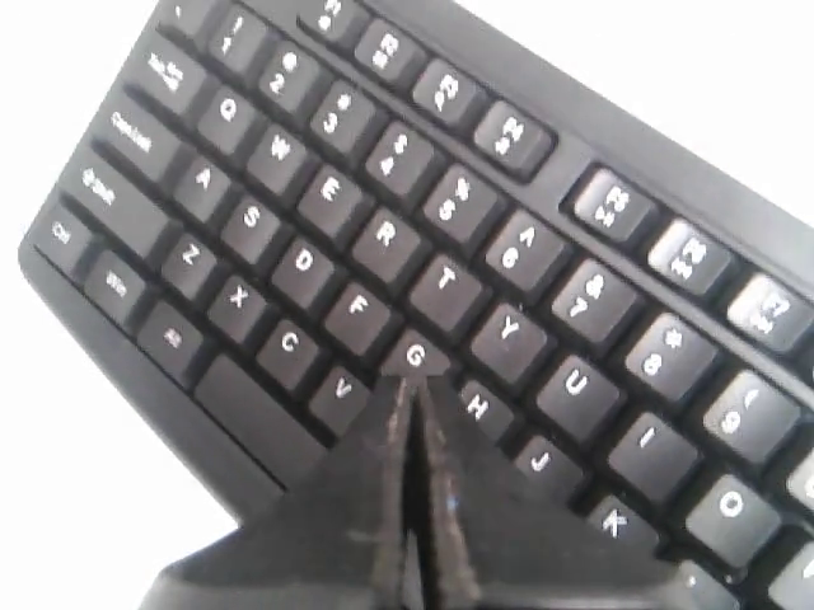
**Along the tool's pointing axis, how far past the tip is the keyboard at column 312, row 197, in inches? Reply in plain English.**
The fingertips would come level with the keyboard at column 312, row 197 after a forward move of 2.4 in.

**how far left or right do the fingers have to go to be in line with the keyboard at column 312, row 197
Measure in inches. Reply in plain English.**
Laterally, the keyboard at column 312, row 197 lies away from the gripper tips by 1.0 in left.

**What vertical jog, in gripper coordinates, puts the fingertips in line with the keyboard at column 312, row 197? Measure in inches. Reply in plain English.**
The TCP, moving up or down in the end effector's frame to center on the keyboard at column 312, row 197, needs to go 1.4 in up.

